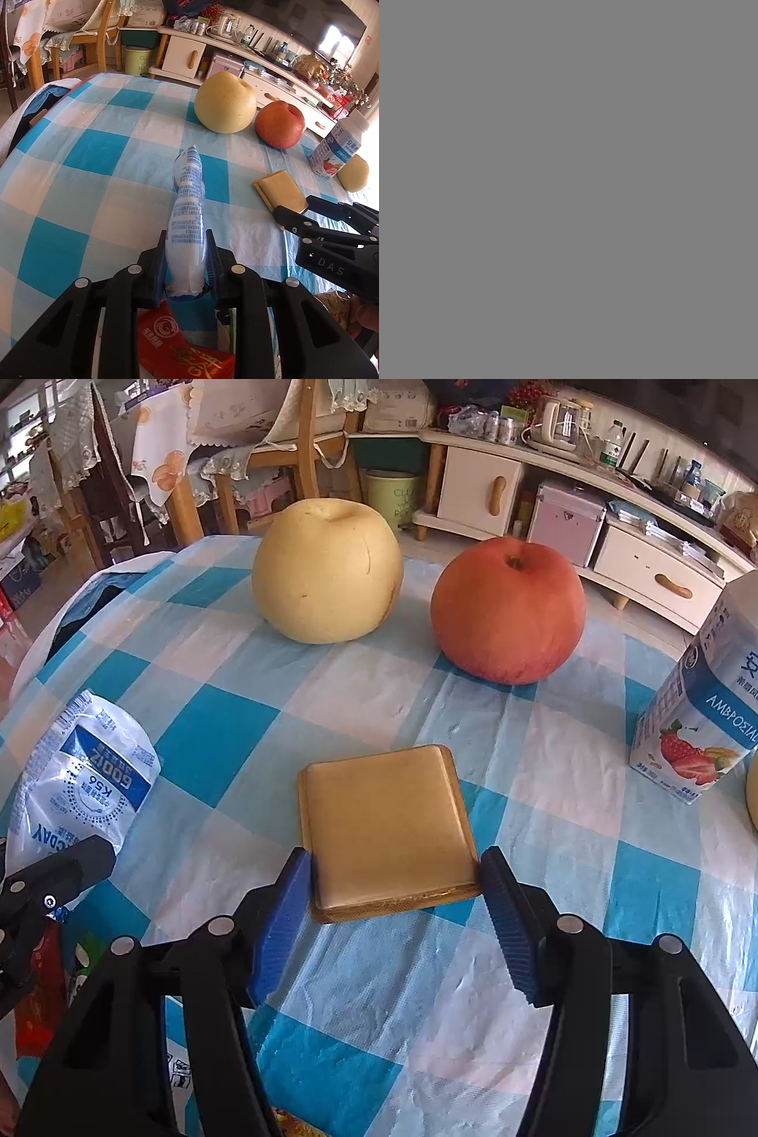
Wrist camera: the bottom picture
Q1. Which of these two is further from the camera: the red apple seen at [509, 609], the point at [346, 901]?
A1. the red apple seen at [509, 609]

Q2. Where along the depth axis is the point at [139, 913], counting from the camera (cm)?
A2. approx. 11 centimeters

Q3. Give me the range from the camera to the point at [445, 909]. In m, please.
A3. approx. 0.12 meters

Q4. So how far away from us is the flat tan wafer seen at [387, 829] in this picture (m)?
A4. approx. 0.12 meters

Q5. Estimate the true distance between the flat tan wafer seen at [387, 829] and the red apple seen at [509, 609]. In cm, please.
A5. approx. 10 centimeters

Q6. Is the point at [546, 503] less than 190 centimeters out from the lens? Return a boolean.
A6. true

